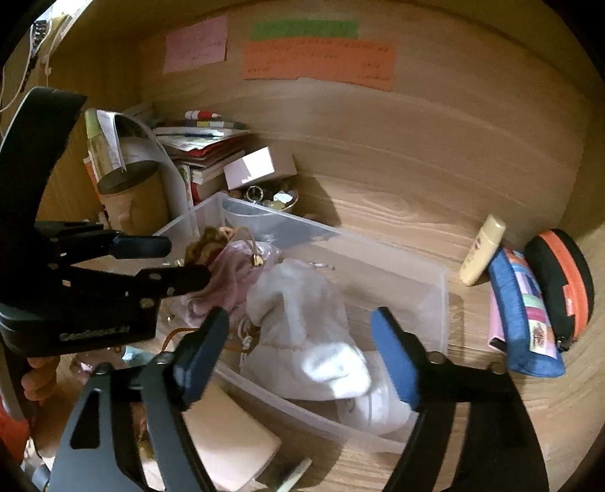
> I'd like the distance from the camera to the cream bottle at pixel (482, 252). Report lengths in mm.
About 229 millimeters
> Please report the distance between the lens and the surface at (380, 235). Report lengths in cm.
About 33.1 centimeters
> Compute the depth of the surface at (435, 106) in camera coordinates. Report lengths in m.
About 0.202 meters
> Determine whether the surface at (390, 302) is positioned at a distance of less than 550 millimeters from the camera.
Yep
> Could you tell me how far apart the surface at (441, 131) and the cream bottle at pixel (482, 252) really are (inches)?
About 6.2 inches
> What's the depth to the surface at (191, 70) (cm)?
About 26.7 centimeters
